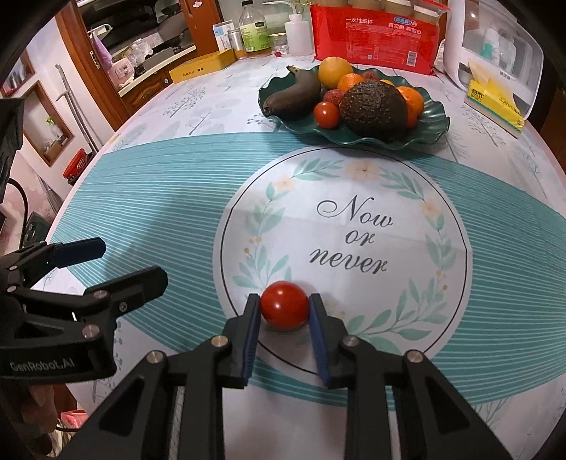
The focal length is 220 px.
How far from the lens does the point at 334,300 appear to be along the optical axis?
0.129m

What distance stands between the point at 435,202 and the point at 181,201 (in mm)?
232

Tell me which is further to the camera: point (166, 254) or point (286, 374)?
point (166, 254)

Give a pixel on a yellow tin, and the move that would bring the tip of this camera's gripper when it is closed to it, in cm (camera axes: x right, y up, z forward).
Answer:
[202,65], offset (-22.5, 52.3, 28.1)

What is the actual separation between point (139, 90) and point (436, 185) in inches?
62.66

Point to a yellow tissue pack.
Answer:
(495,102)

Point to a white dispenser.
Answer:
(495, 46)

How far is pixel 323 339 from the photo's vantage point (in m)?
0.085

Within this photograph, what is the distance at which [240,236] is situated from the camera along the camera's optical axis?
0.160 m

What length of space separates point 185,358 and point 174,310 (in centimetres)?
8.3

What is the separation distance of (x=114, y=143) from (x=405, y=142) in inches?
20.78

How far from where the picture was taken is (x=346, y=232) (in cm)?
14.9

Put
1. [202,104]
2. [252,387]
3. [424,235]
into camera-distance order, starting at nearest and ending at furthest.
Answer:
[252,387]
[424,235]
[202,104]

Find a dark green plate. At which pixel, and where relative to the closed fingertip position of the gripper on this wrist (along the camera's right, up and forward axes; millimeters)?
(433, 130), offset (158, 157, 38)

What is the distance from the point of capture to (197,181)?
19.9cm

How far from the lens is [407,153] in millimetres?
179

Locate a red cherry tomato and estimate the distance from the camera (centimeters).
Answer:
[284,305], 11.2 centimeters

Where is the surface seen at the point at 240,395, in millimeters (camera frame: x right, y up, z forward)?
(-27, -94, 107)

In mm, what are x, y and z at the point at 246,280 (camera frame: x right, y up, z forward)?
(-25, -25, 143)

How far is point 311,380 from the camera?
0.108 m

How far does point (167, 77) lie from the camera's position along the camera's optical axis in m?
1.060
